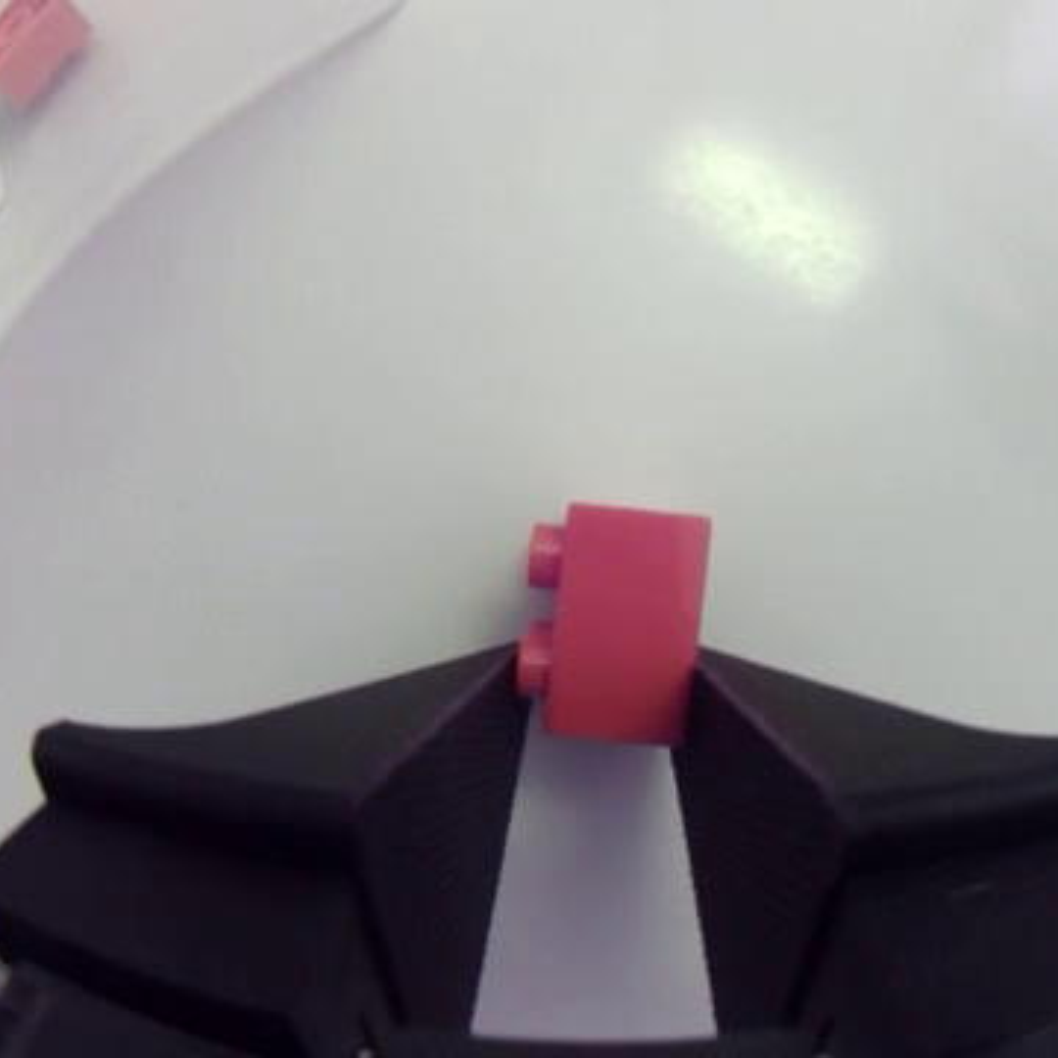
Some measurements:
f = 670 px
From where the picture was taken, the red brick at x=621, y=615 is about 9 centimetres away.
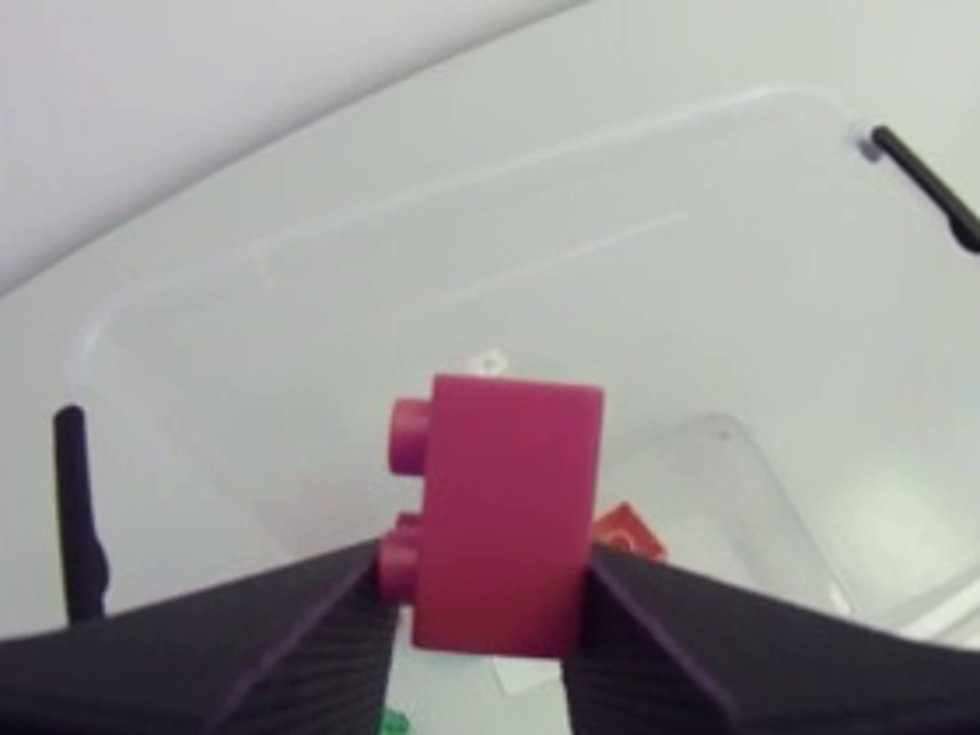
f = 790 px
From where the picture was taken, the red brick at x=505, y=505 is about 10 centimetres away.
